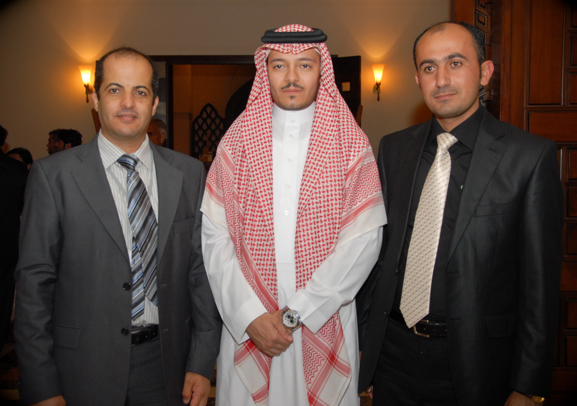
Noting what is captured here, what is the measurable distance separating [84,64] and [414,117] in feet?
14.4

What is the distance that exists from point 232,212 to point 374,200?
21.3 inches

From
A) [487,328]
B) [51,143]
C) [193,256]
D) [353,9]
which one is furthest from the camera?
[353,9]

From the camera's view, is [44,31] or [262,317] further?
[44,31]

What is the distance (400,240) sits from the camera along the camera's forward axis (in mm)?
1541

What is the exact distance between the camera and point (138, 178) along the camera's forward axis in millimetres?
1510

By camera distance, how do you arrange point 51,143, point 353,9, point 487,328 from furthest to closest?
point 353,9, point 51,143, point 487,328

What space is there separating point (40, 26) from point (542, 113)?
19.4 feet

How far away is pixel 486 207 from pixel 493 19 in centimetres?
164

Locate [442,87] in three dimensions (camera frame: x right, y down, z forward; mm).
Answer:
(565, -423, 1540)

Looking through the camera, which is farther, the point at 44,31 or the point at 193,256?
the point at 44,31

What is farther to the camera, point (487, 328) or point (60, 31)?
point (60, 31)

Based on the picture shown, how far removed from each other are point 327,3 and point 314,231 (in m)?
4.62

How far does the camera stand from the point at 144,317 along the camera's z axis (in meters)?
1.44

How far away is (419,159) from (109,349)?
1.27 meters

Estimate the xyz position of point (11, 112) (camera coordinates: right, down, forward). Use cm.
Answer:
(-368, -120, 557)

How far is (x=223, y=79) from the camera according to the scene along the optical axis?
28.7 feet

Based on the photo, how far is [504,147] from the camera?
1428 mm

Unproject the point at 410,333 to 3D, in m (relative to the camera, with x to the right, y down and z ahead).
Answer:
(0.44, 0.47, 1.50)

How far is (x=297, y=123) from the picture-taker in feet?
5.71

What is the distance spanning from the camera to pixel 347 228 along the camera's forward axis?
156 centimetres

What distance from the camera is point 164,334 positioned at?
144cm

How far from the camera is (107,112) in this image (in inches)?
59.4
